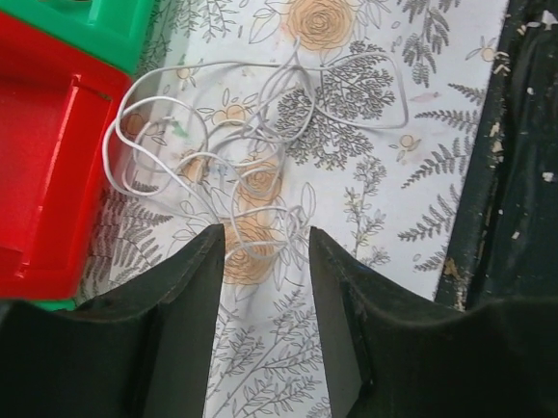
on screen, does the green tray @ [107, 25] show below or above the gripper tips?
Above.
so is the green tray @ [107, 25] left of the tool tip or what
Yes.
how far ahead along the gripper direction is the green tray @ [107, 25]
Around 10.1 centimeters.
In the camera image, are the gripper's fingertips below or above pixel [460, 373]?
Above.
